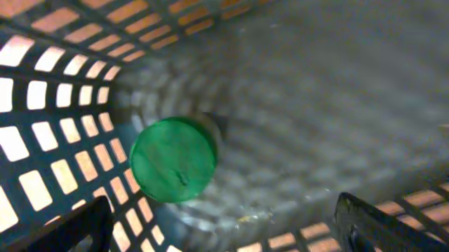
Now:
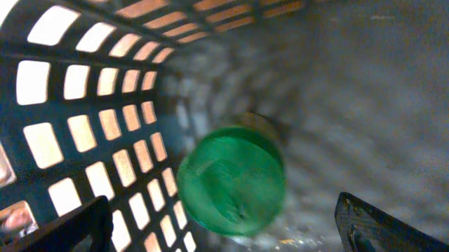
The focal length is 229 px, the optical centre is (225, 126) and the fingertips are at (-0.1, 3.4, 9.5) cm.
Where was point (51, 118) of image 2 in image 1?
[17, 123]
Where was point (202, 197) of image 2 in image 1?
[151, 174]
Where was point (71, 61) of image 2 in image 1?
[31, 79]
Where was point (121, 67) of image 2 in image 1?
[75, 83]
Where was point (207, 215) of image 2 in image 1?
[156, 189]
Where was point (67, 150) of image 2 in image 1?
[33, 148]
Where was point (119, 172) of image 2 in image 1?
[82, 169]
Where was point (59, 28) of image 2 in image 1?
[19, 52]
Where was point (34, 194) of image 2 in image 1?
[6, 181]
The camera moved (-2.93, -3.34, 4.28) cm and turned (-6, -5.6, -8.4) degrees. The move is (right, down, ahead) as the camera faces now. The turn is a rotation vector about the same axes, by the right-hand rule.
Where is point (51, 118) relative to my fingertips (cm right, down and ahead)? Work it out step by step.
In image 1: (17, 123)
Lens distortion: small
Corrected for the turn = (17, 123) rotated by (6, 5.6, 8.4) degrees = (56, 73)
Parallax in y = 73 - 118 = -45 px
Pixels from centre = 73 - 126 = -53 px
Depth = (focal length * move down - pixels from centre * move ahead) / parallax = (229 * (-3.34) - (-53) * 4.28) / (-45) = (-764.86 - (-226.84)) / (-45) = -538.02 / (-45) = 12.0 cm
Right of the camera ≈ -9.3 cm
Down from the camera ≈ -0.4 cm
From the fingertips = (right, down, depth) - fingertips = (-9.3, -0.4, 12.0) - (-0.1, 3.4, 9.5) = (-9.2, -3.8, 2.5) cm
Between the fingers? no
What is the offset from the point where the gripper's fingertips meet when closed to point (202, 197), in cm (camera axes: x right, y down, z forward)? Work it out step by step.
In image 1: (151, 174)
Lens distortion: small
Corrected for the turn = (151, 174) rotated by (6, 5.6, 8.4) degrees = (172, 139)
Parallax in y = 139 - 197 = -58 px
Pixels from centre = 139 - 126 = 13 px
Depth = (focal length * move down - pixels from centre * move ahead) / parallax = (229 * (-3.34) - 13 * 4.28) / (-58) = (-764.86 - 55.64) / (-58) = -820.5 / (-58) = 14.1 cm
Right of the camera = (x - centre x) * depth / focal length = (202 - 225) * 14.1 / 229 = -1.4 cm
Down from the camera = (y - centre y) * depth / focal length = (197 - 126) * 14.1 / 229 = 4.4 cm
From the fingertips = (right, down, depth) - fingertips = (-1.4, 4.4, 14.1) - (-0.1, 3.4, 9.5) = (-1.3, 1.0, 4.6) cm
Between the fingers? no
